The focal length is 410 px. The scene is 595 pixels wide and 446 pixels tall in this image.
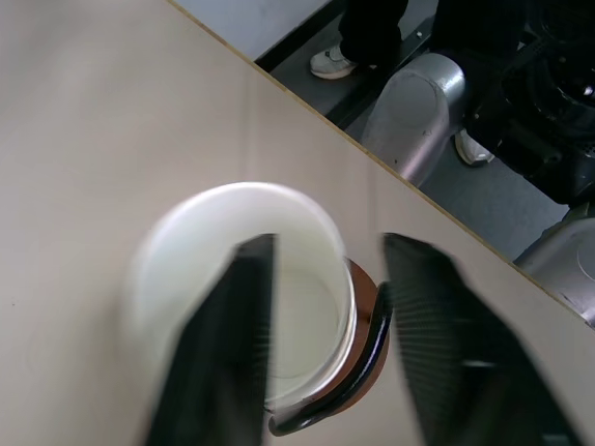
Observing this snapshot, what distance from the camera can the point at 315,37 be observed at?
124.2cm

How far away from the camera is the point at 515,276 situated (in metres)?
0.265

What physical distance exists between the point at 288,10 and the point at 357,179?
860 mm

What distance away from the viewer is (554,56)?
0.333 metres

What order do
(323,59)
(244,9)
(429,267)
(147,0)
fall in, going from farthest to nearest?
(323,59) > (244,9) > (147,0) > (429,267)

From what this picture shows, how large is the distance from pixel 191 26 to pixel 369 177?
20.8 cm

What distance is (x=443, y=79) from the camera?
0.396 m

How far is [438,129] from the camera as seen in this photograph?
0.414 metres

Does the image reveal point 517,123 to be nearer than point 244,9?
Yes

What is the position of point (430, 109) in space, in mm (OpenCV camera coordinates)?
(132, -113, 404)

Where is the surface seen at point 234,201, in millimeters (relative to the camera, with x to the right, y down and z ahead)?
(-25, -8, 159)

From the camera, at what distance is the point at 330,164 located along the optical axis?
0.303 m

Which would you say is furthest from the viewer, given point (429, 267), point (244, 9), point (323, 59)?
point (323, 59)

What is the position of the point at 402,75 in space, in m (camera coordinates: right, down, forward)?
(0.106, -0.150, 0.410)

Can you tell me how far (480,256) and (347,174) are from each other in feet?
0.345

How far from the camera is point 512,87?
1.270ft

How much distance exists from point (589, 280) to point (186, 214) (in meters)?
0.393

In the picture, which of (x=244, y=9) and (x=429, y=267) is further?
(x=244, y=9)

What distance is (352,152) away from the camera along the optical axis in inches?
11.98

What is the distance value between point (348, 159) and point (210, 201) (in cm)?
16.7

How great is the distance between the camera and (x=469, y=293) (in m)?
0.080

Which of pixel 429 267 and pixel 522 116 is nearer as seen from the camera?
pixel 429 267

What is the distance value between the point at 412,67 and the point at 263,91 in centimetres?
17.1
